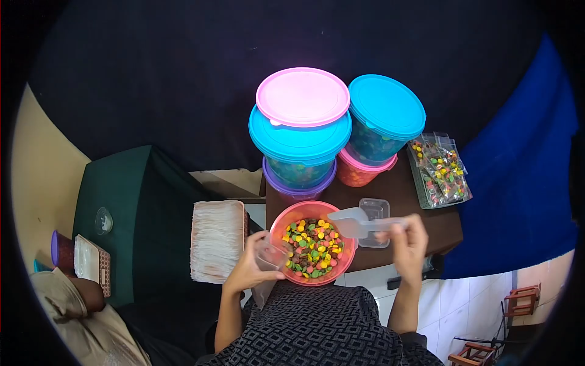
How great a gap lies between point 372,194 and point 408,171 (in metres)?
0.203

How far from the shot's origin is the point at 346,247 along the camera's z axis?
481 millimetres

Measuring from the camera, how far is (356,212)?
0.285 metres

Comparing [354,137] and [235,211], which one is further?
[235,211]

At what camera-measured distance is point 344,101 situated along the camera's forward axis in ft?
1.219

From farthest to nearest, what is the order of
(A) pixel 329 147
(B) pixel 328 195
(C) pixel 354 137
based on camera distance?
(B) pixel 328 195, (C) pixel 354 137, (A) pixel 329 147

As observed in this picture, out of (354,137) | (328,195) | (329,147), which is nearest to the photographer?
(329,147)

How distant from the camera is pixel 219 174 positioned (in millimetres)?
919

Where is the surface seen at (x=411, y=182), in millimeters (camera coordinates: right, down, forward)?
(467, 24, 666)

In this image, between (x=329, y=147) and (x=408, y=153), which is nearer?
(x=329, y=147)

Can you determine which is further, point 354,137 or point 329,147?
point 354,137

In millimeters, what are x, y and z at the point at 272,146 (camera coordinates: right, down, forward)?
(-46, -57, 343)

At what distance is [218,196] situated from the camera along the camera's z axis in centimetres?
115.9

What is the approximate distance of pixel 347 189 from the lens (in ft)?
2.187

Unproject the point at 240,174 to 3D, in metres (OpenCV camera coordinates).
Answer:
(-0.288, -0.016, 0.927)

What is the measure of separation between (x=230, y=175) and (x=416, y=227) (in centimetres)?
88.6

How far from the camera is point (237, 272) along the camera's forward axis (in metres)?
0.288

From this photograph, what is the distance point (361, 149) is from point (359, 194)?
259 millimetres

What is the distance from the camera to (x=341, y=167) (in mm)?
639

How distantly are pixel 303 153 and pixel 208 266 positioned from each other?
540 mm

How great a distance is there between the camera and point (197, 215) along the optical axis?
0.638 metres

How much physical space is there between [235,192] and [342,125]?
0.916 meters

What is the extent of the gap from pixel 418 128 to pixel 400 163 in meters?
0.386
